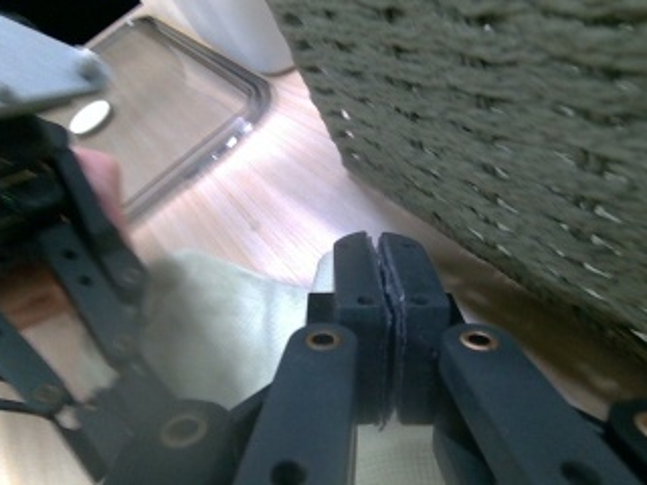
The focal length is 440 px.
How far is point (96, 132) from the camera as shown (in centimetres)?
33.9

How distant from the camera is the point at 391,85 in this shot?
125 millimetres

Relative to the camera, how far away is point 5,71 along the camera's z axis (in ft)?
0.363

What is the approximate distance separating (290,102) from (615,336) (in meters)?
0.205

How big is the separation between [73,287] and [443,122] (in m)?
0.123

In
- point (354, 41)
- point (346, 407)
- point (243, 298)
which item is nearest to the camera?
point (346, 407)

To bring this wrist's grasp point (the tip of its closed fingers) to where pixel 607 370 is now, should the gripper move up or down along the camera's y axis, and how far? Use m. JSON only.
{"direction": "down", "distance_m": 0.030}

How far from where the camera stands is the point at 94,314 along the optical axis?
0.457 feet

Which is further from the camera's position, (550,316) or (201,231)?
(201,231)

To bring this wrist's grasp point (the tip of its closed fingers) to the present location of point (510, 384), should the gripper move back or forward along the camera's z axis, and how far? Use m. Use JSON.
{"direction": "back", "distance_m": 0.057}

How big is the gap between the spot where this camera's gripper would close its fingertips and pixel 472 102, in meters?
0.047

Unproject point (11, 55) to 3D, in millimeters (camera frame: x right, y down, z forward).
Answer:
(-79, -48, 112)

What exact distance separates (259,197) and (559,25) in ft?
0.552

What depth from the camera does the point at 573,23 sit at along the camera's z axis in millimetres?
68

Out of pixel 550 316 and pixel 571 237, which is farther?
pixel 550 316

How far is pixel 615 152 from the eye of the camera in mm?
79

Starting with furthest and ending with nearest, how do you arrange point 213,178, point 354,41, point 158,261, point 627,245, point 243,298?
point 213,178 > point 158,261 > point 243,298 > point 354,41 > point 627,245

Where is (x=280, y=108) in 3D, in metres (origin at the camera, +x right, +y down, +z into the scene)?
(-0.026, -0.080, 0.261)

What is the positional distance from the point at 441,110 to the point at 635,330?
7.6cm

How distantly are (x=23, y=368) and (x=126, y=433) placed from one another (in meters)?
0.034

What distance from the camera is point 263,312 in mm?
177

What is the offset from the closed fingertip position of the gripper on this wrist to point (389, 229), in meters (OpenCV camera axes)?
(0.015, -0.012, 0.067)

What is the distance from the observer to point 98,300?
14.1cm

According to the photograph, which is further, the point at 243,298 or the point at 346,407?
the point at 243,298

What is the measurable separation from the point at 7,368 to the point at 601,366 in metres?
0.166

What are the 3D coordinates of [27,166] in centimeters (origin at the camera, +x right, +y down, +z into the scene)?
(-9.5, -2.4, 14.2)

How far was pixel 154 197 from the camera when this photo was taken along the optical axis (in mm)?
257
